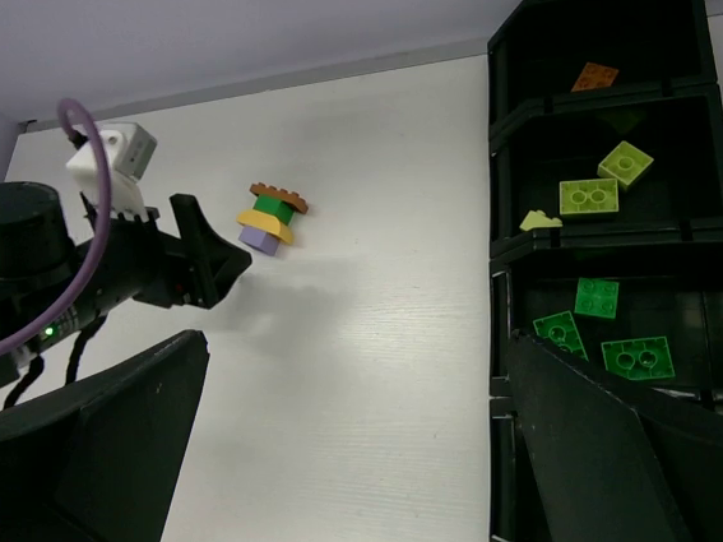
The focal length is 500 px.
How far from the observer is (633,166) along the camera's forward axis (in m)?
0.440

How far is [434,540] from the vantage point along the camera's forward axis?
42.3 cm

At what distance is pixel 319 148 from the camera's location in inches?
23.30

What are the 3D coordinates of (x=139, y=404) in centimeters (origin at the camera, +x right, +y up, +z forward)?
(-4.7, -2.9, 10.6)

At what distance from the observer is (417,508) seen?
435mm

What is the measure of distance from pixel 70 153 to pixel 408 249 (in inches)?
22.31

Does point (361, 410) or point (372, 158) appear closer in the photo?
point (361, 410)

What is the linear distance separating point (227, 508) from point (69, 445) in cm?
47.0

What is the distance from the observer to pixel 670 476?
0.071 m

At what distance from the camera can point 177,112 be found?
697 millimetres

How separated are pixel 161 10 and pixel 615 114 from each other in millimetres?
503

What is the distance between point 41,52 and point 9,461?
0.779 metres

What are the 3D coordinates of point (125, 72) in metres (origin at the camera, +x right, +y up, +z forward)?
(-0.328, 0.277, 0.688)

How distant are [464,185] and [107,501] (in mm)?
466

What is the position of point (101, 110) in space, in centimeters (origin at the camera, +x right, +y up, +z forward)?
(-40.3, 24.9, 76.6)

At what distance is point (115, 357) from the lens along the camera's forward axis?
60.1 cm

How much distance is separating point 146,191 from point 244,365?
29.8 centimetres

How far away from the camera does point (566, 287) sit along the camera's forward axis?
0.445 m

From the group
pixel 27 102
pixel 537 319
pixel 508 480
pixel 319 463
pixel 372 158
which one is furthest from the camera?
pixel 27 102

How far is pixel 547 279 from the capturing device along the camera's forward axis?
449mm

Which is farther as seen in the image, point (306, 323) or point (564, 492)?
point (306, 323)

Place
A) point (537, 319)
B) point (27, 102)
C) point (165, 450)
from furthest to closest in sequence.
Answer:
point (27, 102) → point (537, 319) → point (165, 450)

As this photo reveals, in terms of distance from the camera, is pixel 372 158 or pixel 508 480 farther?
pixel 372 158
